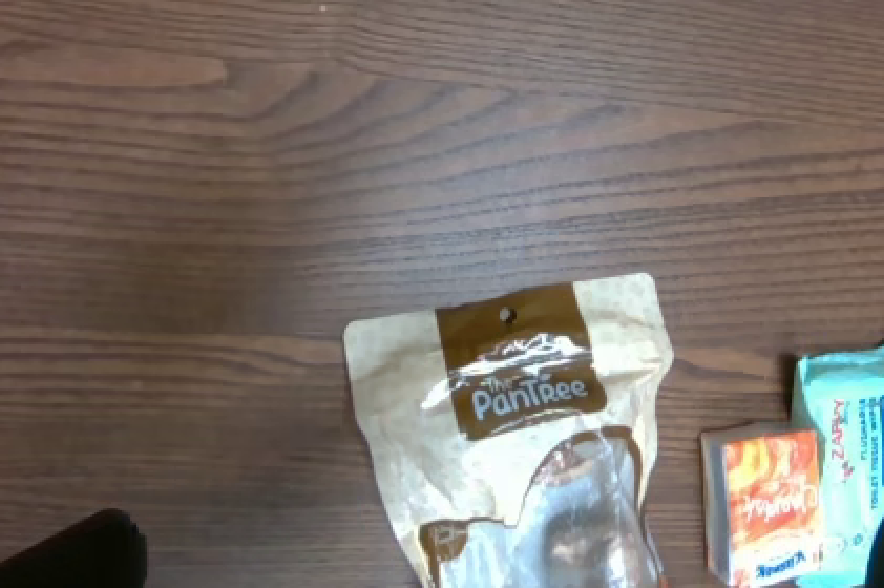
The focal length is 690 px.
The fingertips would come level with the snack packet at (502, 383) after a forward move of 19.2 cm.
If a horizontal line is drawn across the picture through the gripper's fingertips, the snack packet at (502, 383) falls above it.
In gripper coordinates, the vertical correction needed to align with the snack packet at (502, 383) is 9.5 cm down.
